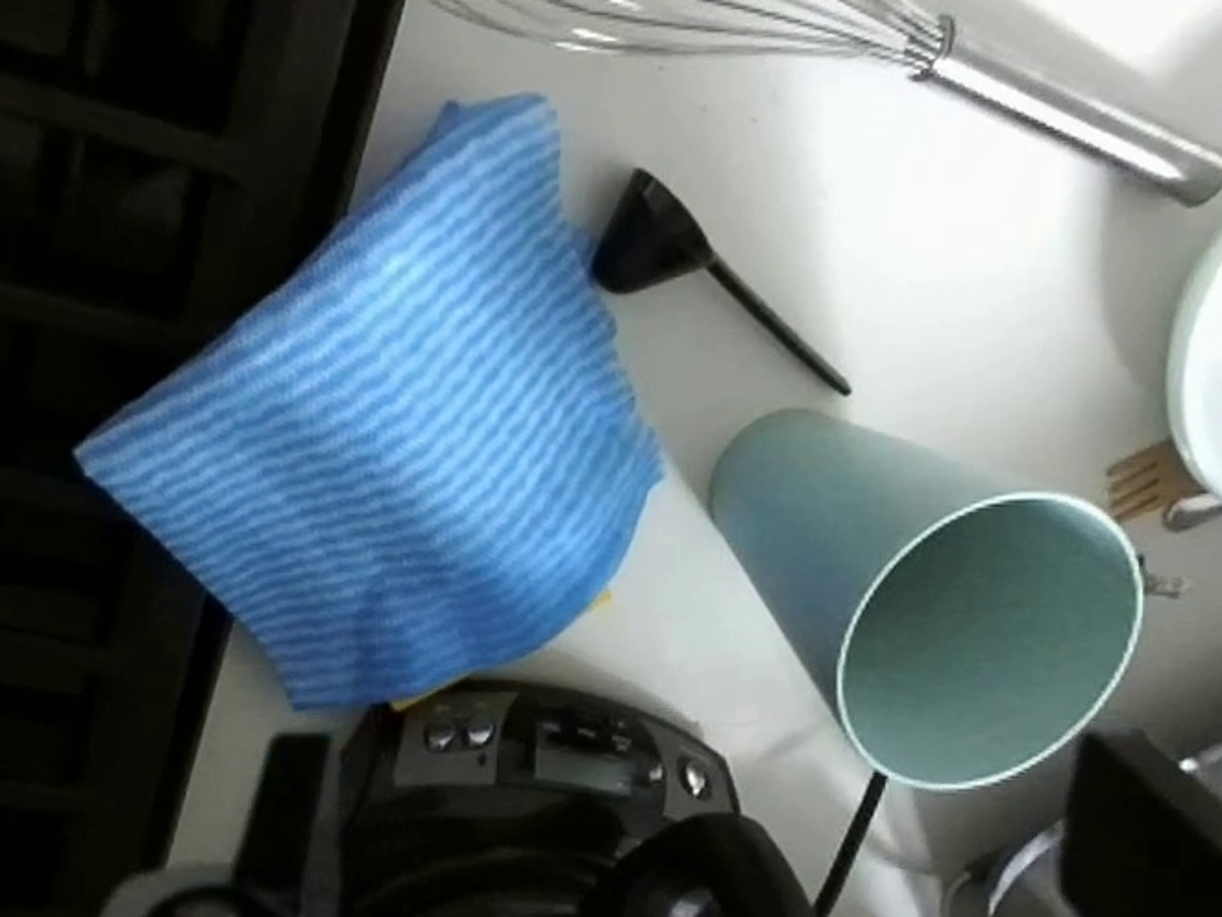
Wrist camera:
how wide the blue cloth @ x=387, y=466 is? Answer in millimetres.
Around 148 millimetres
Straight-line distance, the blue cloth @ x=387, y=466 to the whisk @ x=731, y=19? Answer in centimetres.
Around 17.0 centimetres
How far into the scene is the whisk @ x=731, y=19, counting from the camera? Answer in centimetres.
Around 39.9 centimetres
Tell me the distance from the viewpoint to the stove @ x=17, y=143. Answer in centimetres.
Around 37.3 centimetres
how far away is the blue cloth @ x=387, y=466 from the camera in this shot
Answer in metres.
Around 0.373 metres
